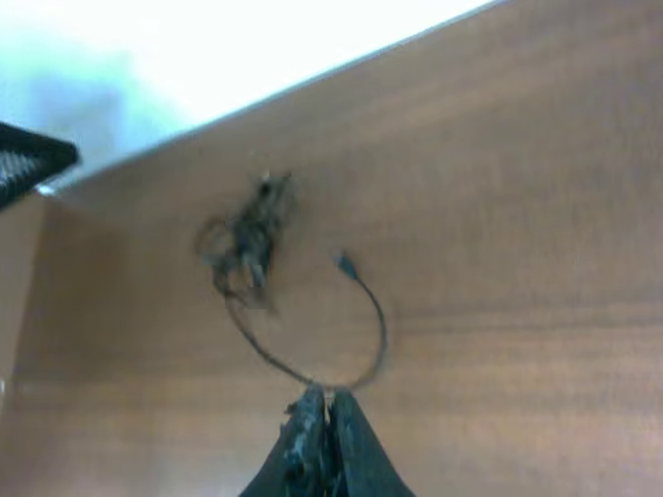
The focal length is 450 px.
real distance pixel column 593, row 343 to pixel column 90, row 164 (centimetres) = 94
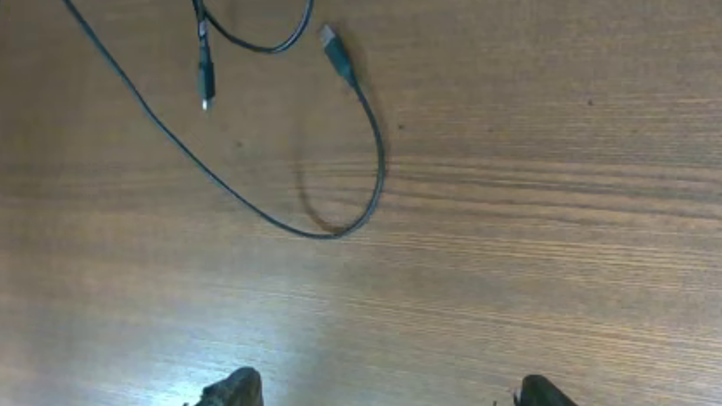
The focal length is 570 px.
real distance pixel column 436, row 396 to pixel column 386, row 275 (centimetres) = 9
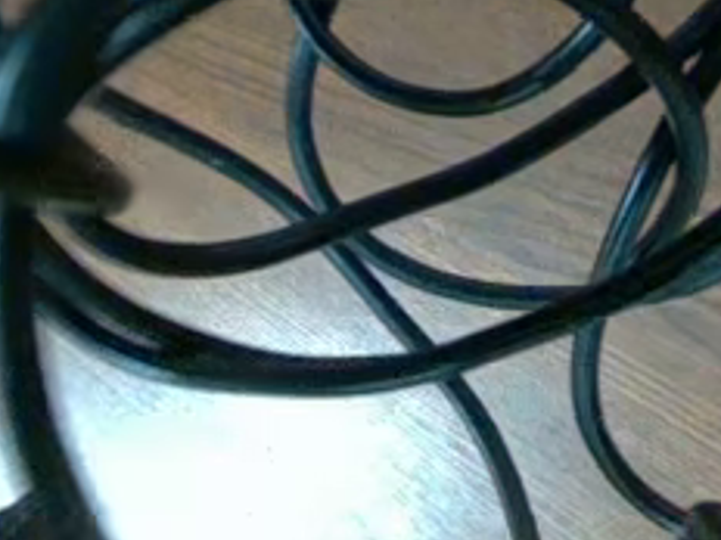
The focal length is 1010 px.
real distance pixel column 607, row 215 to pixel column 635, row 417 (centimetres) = 6
